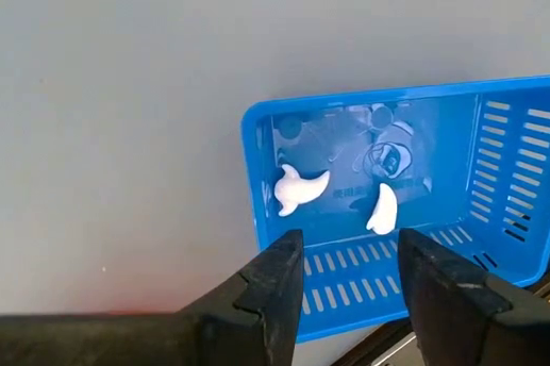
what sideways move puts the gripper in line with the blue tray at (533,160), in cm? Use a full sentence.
The lateral offset of the blue tray at (533,160) from the gripper fingertips is 10.2 cm to the right.

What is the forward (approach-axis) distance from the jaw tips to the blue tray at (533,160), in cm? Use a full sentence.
In the gripper's forward direction, the gap from the tips to the blue tray at (533,160) measures 7.7 cm.

